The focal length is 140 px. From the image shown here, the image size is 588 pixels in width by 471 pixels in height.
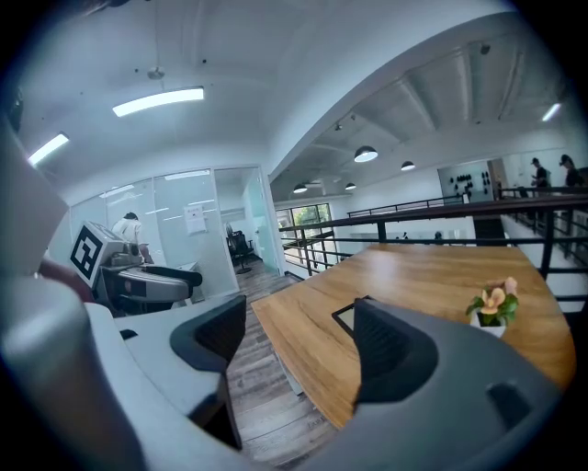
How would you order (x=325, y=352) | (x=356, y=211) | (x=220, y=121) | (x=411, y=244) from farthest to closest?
(x=356, y=211), (x=220, y=121), (x=411, y=244), (x=325, y=352)

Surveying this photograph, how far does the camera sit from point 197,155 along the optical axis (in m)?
1.977

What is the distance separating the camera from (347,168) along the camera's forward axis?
5559 millimetres

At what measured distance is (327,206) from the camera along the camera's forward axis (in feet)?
21.549

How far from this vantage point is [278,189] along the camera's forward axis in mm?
4894

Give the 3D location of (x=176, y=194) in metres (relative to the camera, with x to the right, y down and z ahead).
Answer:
(-2.007, -0.620, 1.867)

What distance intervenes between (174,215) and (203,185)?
72.3 cm

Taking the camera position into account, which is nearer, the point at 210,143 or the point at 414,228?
the point at 210,143

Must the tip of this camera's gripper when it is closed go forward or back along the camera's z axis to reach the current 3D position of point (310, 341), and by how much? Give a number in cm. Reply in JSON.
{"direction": "forward", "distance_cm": 19.9}

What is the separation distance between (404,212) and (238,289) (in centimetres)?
269.6

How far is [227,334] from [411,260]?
2.690 feet

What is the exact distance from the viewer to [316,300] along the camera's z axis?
0.492 m

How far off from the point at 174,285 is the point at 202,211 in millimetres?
2484

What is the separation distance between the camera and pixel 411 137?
3.429 m

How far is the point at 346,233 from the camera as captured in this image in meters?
6.610

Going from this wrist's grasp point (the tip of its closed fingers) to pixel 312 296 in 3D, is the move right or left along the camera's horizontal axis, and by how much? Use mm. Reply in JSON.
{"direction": "right", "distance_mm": 74}

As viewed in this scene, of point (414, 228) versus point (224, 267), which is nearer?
point (224, 267)

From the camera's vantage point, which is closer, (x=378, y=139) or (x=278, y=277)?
(x=278, y=277)

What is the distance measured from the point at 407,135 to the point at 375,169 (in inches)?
74.78

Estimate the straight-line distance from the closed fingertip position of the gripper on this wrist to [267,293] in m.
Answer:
2.316

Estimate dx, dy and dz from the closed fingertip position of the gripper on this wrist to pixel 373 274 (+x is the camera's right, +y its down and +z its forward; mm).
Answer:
(361, 145, 466)

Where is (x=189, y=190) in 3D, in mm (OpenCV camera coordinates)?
(-1824, -695, 1985)

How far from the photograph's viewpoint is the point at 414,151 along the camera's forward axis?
141.27 inches

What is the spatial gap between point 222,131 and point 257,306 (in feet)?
10.135

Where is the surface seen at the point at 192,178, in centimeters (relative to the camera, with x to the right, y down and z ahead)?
(-180.6, -91.4, 200.0)

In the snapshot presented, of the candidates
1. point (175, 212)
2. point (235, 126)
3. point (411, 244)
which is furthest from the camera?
point (235, 126)

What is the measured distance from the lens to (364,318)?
2.60 inches
